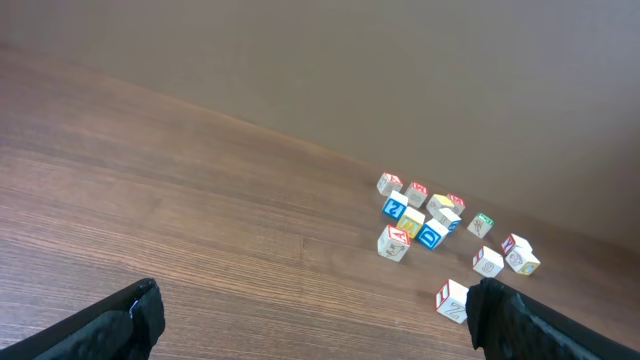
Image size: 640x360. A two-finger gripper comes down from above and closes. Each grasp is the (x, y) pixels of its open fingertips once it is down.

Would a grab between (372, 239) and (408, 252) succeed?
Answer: Yes

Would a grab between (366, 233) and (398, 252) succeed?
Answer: No

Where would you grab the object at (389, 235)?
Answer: [[380, 226], [398, 267]]

